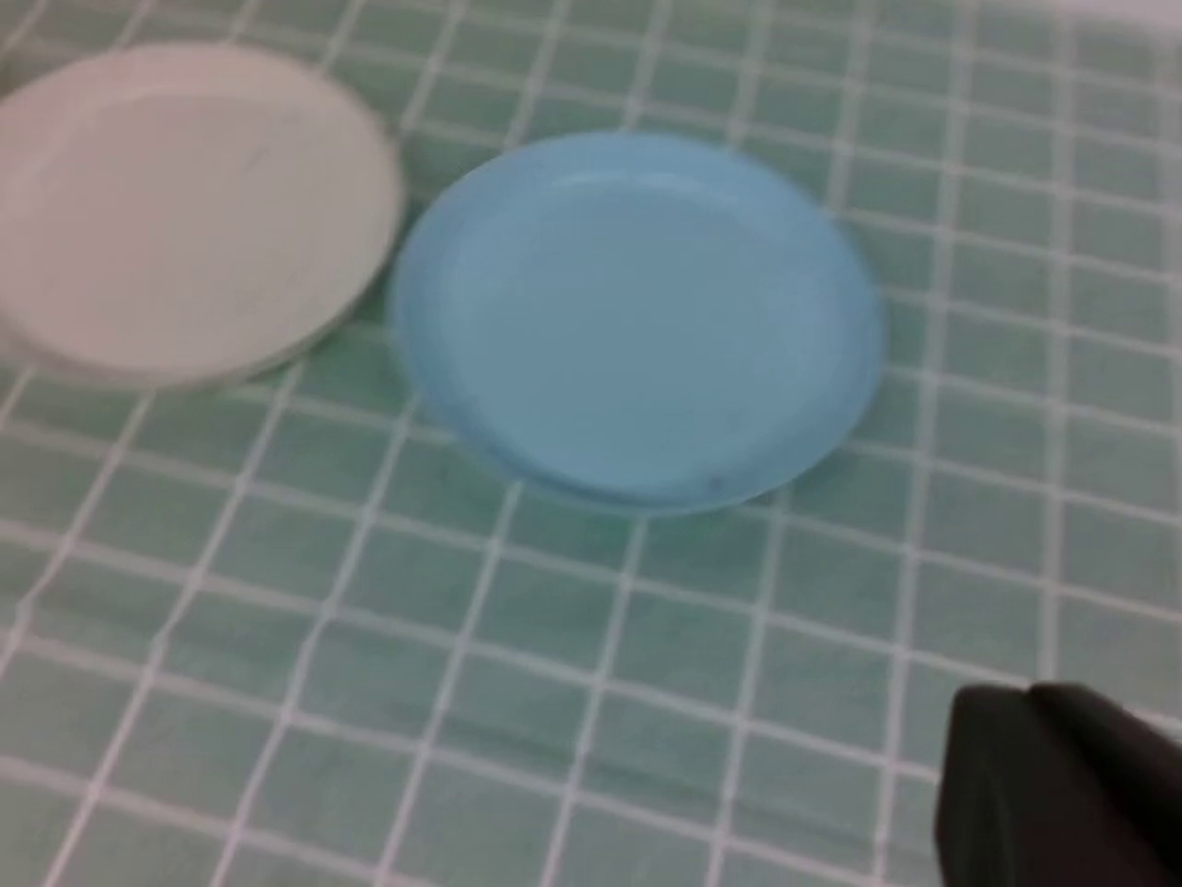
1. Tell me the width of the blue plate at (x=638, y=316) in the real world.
approx. 199 millimeters
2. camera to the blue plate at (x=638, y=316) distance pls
approx. 456 millimeters
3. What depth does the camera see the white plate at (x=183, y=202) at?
approx. 469 millimeters
